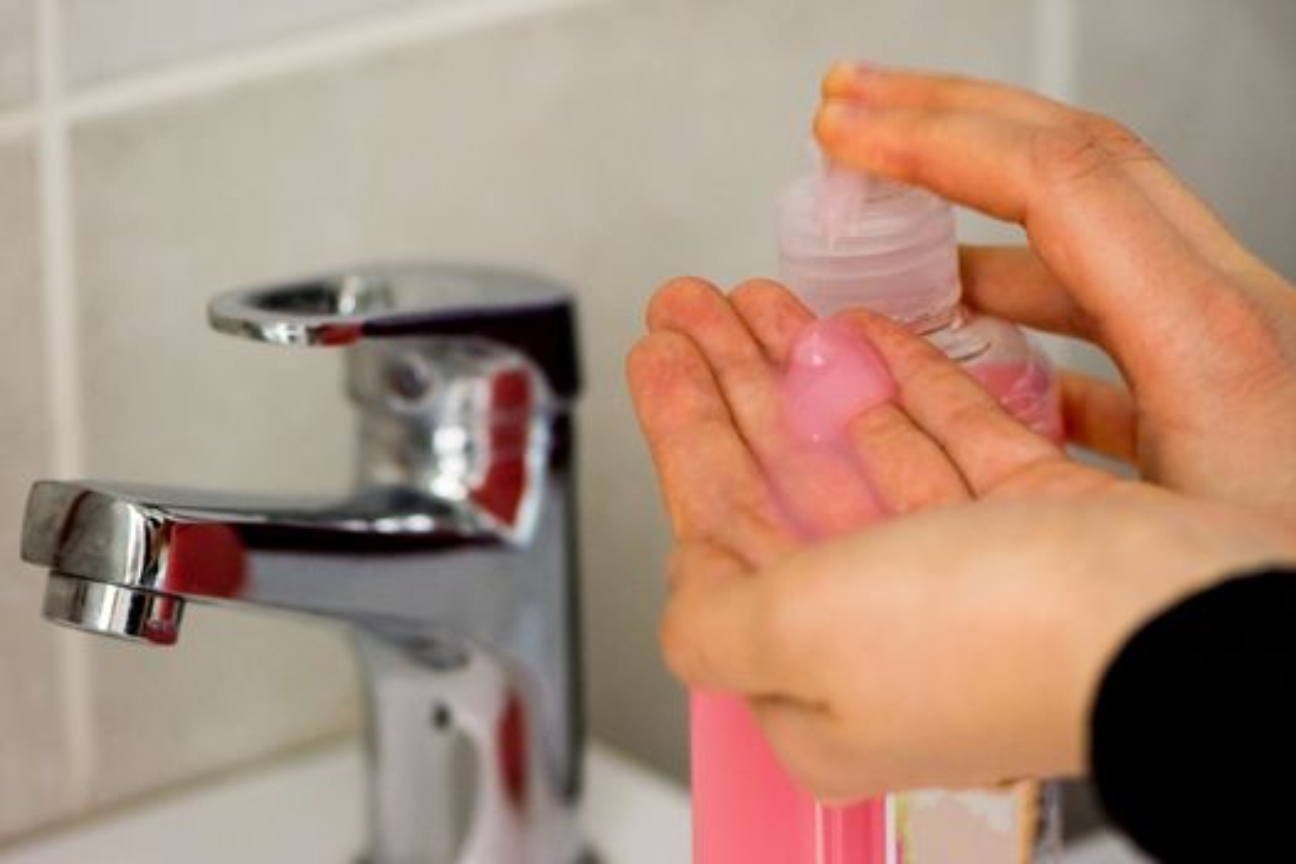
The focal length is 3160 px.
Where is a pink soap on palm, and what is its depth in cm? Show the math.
Location: (833, 381)
Edges: (813, 443), (850, 324)
Size in pixels = √((850 - 813)² + (443 - 324)²) = 125 px
Real size ≈ 2.5 cm
Depth = focal length × real size / size in pixels = 3160 × 2.5 / 125 = 63.2 cm
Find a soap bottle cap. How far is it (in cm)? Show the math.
Location: (870, 248)
Edges: (781, 208), (961, 292)
Size in pixels = √((961 - 781)² + (292 - 208)²) = 199 px
Real size ≈ 4.2 cm
Depth = focal length × real size / size in pixels = 3160 × 4.2 / 199 = 66.7 cm
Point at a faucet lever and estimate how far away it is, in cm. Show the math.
Location: (411, 314)
Edges: (213, 299), (573, 324)
Size in pixels = √((573 - 213)² + (324 - 299)²) = 361 px
Real size ≈ 8.1 cm
Depth = focal length × real size / size in pixels = 3160 × 8.1 / 361 = 70.9 cm
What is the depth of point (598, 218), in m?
0.809
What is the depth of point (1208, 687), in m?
0.522
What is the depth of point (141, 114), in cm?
72.6
